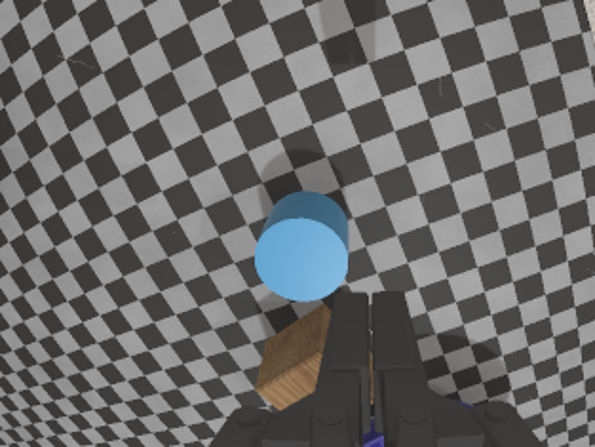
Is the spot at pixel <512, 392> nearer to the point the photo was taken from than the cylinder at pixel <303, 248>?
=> No.
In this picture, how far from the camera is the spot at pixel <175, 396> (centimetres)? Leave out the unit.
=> 29.0
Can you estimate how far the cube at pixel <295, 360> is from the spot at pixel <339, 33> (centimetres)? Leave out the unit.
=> 15.1
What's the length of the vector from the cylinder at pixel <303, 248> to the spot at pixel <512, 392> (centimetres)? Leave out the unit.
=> 17.8
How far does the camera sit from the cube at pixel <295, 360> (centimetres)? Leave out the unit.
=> 21.8
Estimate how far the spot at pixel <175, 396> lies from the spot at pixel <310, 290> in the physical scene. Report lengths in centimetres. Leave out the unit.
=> 14.8
